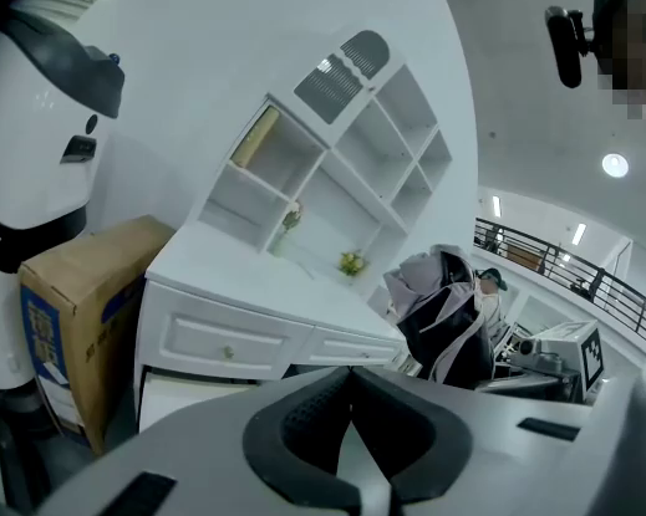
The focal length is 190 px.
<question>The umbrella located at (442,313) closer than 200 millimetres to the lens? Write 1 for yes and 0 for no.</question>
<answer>1</answer>
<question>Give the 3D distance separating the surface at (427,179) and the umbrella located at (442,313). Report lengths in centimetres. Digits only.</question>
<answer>116</answer>
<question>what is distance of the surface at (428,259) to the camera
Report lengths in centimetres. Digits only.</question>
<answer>15</answer>
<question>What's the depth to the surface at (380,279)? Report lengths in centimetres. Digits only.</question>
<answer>117</answer>
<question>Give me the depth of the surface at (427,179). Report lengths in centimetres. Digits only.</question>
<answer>101</answer>
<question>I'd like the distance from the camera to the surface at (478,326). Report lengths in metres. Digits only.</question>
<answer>0.12</answer>
